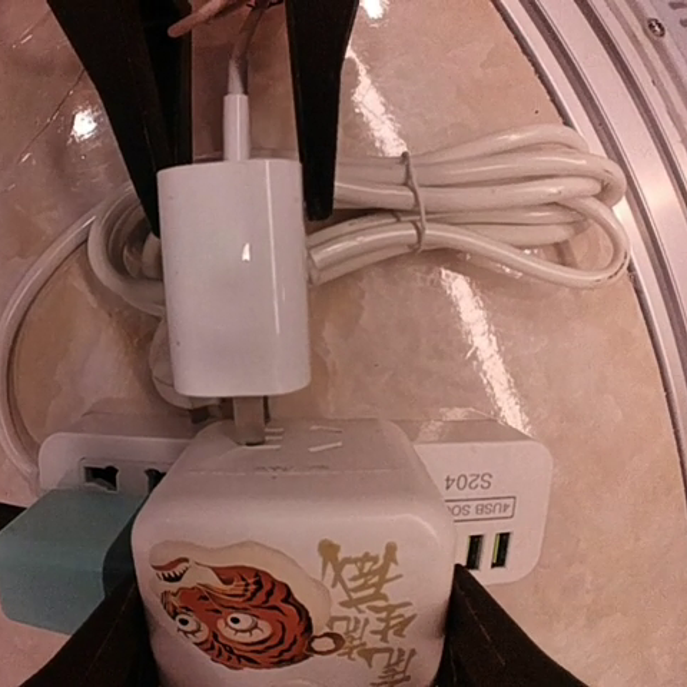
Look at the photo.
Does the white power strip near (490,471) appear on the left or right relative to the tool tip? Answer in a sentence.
The answer is right.
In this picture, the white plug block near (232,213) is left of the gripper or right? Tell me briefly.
Looks like left.
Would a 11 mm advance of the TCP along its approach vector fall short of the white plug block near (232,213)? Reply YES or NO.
YES
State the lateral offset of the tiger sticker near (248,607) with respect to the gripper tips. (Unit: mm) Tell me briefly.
8 mm to the left, roughly.
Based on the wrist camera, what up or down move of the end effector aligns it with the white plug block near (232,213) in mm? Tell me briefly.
Should be 70 mm up.
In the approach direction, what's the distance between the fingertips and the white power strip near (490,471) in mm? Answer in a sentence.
I'd say 45 mm.
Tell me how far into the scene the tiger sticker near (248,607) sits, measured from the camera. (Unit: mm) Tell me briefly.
Somewhere near 77 mm.
